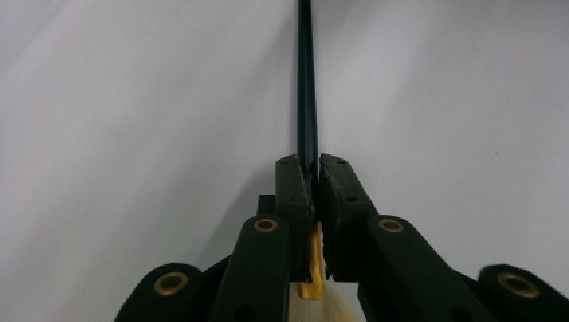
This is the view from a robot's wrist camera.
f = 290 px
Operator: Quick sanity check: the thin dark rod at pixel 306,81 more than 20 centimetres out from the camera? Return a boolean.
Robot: False
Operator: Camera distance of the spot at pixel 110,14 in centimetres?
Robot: 12.8 centimetres
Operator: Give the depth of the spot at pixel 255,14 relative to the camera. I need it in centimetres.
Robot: 13.1 centimetres
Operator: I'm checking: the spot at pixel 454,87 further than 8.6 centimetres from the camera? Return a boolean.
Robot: True
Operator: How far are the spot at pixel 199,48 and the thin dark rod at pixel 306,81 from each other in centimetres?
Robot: 4.9 centimetres
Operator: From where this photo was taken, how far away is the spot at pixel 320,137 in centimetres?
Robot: 11.1 centimetres
